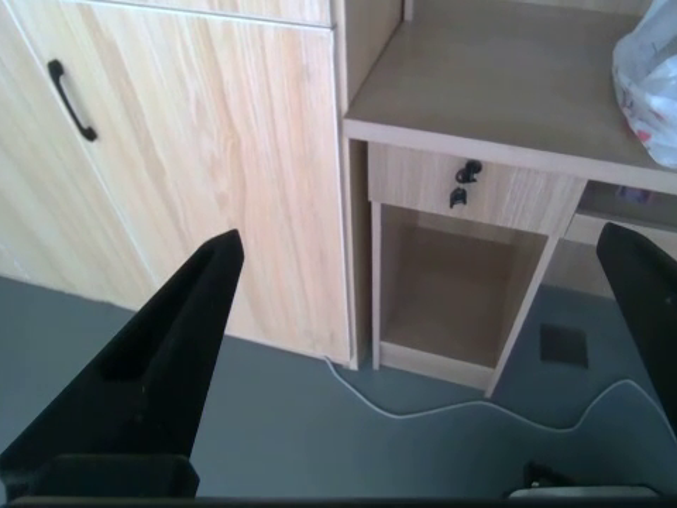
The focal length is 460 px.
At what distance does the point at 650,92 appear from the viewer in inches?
17.84

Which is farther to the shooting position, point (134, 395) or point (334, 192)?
point (334, 192)

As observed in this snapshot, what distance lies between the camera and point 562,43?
2.180ft

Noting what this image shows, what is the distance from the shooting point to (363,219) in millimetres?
719

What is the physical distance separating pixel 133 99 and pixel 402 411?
0.737 m

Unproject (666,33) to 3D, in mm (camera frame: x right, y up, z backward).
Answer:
(427, 289, -571)

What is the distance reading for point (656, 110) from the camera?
45.3 cm

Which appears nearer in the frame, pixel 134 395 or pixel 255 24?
pixel 134 395

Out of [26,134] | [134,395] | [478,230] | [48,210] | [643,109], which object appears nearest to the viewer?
[134,395]

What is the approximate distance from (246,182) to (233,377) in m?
0.512

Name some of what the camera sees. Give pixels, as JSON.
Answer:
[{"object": "cable", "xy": [481, 405]}]

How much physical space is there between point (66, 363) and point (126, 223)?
0.410 metres

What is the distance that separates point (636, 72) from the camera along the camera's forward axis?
0.511m

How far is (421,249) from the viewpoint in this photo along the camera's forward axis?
3.529 feet

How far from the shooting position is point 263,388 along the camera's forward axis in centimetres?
99.6

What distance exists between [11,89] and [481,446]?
0.983m

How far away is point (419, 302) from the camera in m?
0.989

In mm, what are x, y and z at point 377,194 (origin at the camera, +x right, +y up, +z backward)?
(55, 81, -637)
